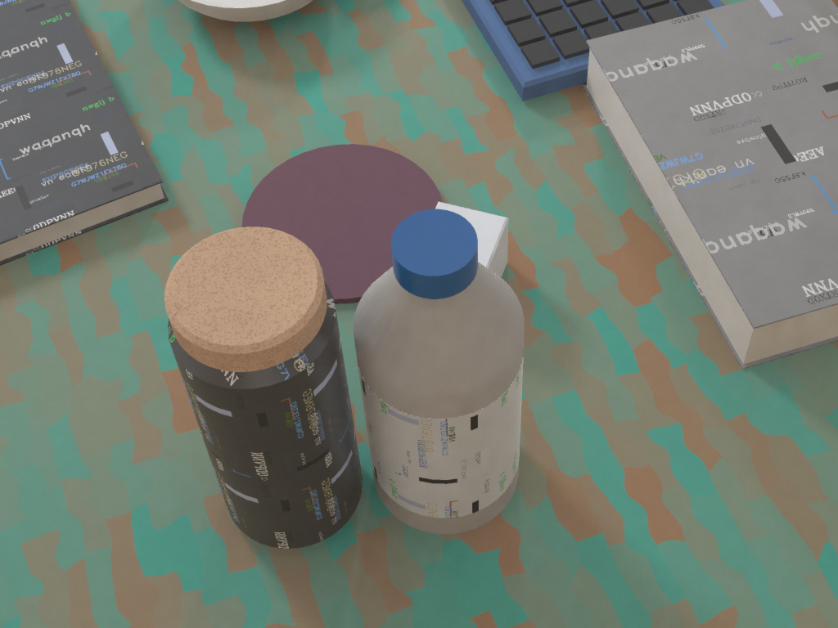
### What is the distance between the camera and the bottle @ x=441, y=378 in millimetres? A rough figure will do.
463

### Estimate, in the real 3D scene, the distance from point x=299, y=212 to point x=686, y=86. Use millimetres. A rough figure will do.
208

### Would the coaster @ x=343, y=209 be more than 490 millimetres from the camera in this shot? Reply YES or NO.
YES

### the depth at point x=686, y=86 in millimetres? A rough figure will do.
661

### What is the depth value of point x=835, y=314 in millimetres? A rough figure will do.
588

